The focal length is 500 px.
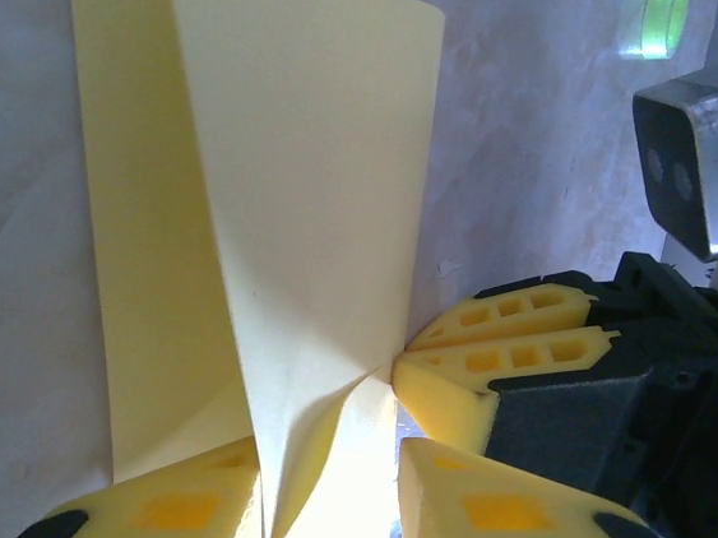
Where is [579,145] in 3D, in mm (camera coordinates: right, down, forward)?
(111, -62, 258)

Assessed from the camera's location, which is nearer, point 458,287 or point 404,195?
point 404,195

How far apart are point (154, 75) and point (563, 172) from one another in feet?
0.69

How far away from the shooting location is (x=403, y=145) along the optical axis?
0.462 feet

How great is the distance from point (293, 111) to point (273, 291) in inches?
1.57

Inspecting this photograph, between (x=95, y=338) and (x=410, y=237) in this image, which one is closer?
(x=95, y=338)

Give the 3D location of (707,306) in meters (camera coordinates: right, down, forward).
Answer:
(0.106, 0.011, 0.156)

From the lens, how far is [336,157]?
12.1 cm

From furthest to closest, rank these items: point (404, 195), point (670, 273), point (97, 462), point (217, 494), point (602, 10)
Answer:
point (602, 10) → point (670, 273) → point (404, 195) → point (97, 462) → point (217, 494)

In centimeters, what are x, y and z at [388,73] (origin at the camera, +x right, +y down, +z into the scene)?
(0.7, -5.0, 12.9)

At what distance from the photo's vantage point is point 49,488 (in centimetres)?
8.3

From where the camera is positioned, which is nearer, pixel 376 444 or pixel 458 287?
pixel 376 444

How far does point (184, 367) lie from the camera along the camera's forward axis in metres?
0.10

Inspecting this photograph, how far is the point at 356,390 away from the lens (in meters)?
0.15

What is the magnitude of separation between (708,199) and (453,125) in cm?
7.1

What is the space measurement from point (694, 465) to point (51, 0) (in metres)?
0.17

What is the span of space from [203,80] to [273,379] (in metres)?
0.07

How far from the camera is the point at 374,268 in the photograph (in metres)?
0.14

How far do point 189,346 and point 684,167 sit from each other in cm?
12.5

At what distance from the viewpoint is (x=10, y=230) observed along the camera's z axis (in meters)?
0.07

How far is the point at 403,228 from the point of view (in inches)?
5.94

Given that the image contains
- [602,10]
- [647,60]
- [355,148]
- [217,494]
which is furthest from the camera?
[647,60]

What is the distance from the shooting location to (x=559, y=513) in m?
0.07
